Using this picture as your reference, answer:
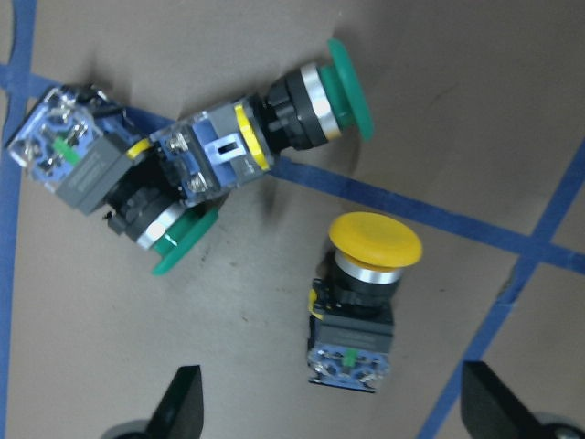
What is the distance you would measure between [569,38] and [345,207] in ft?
0.37

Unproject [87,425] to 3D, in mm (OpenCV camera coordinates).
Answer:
(-123, 122, 251)

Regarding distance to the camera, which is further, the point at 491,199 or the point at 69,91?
the point at 491,199

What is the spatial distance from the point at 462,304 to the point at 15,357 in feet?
0.80

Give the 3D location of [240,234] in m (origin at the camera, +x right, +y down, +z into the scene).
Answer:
(-0.026, 0.006, 0.203)

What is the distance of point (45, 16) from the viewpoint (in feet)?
0.56

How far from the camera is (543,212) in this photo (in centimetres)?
19.3

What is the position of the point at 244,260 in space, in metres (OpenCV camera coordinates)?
(-0.025, 0.019, 0.207)

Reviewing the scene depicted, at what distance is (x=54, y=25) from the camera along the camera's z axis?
0.563 ft

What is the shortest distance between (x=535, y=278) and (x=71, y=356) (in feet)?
0.80

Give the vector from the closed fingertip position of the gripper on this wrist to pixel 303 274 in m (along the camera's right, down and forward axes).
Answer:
(-0.008, -0.031, 0.050)

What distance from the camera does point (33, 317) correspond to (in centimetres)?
22.4

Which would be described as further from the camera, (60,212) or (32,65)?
(60,212)

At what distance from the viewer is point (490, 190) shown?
0.19 m

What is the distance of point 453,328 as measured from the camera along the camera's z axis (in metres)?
0.22

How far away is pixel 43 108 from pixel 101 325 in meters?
0.12

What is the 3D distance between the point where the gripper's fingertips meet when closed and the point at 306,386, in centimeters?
8.3

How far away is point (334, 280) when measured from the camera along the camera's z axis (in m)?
0.19

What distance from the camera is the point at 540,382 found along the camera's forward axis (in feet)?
0.75

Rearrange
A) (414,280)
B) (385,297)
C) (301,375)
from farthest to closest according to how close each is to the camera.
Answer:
(301,375) → (414,280) → (385,297)

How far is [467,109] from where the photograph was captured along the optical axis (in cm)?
17.8

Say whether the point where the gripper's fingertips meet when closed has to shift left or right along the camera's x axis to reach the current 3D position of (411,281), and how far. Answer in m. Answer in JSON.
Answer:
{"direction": "right", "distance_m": 0.045}

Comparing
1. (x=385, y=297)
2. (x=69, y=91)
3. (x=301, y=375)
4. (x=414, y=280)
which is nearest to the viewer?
(x=69, y=91)

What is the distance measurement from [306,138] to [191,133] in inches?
1.61

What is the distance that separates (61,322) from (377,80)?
0.20 meters

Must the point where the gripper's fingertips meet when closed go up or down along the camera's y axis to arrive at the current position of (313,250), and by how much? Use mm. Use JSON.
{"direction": "up", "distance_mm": 43}
